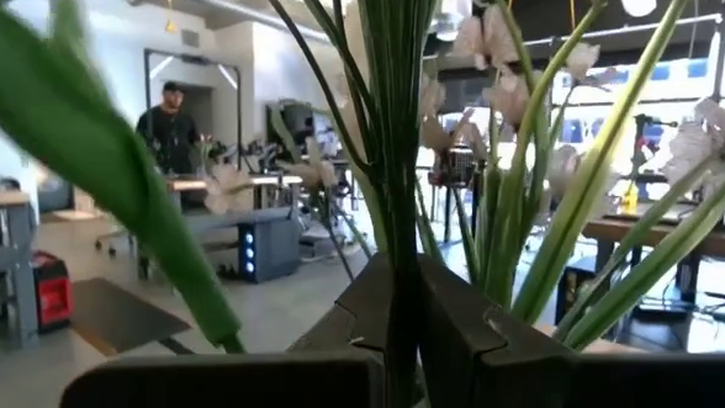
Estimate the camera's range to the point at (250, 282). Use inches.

approx. 128.7 in

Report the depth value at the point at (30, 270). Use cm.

approx. 217.2 cm

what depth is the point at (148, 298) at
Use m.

approx. 2.829 m

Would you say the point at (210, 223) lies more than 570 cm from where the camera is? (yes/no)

no

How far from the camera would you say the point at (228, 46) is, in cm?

approx. 418.1 cm

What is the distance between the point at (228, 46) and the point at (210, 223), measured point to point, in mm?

approx. 2093 mm

